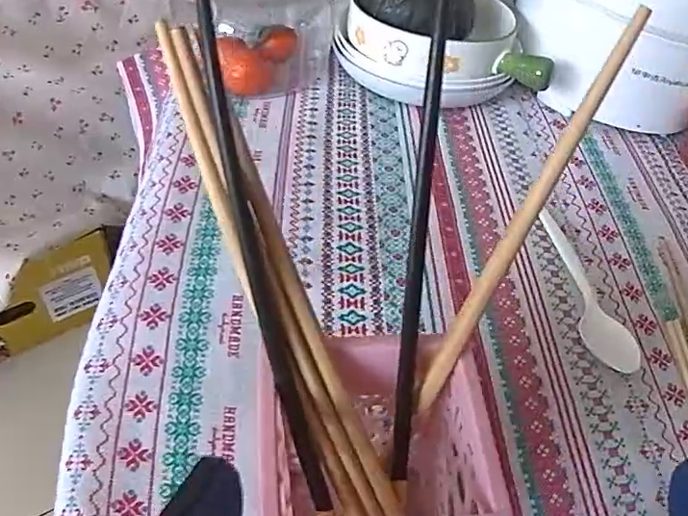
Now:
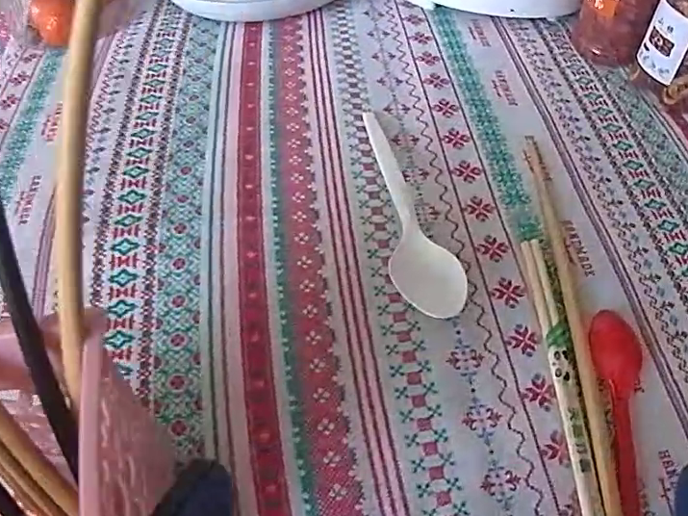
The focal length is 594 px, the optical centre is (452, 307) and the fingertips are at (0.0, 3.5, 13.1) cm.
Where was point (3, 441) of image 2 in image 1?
[350, 437]
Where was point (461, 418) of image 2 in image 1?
[638, 449]
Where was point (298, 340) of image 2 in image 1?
[514, 382]
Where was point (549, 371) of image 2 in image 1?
out of view
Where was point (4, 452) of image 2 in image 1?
[347, 448]
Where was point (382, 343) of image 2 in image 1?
[576, 390]
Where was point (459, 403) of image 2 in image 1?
[636, 438]
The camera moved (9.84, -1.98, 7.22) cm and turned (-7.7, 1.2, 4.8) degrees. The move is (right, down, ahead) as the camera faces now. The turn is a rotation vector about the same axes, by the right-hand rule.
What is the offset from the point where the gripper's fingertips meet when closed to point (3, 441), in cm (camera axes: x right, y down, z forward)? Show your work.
Same point in image 1: (350, 437)
Lens distortion: too large to triangulate
Depth by eye ≈ 13.9 cm
Right of the camera ≈ -13.7 cm
Down from the camera ≈ 4.1 cm
From the fingertips = (right, down, depth) - fingertips = (-13.7, 4.1, 13.9) - (0.0, 3.5, 13.1) = (-13.7, 0.6, 0.8) cm
Between the fingers? no
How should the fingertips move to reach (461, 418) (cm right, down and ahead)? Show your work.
Same point in image 1: (638, 449)
Lens distortion: too large to triangulate
Depth by eye ≈ 25.2 cm
Right of the camera = (x - centre x) * depth / focal length = (461 - 452) * 25.2 / 594 = 0.4 cm
Down from the camera = (y - centre y) * depth / focal length = (418 - 307) * 25.2 / 594 = 4.7 cm
From the fingertips = (right, down, depth) - fingertips = (0.4, 4.7, 25.2) - (0.0, 3.5, 13.1) = (0.4, 1.2, 12.1) cm
Between the fingers? no
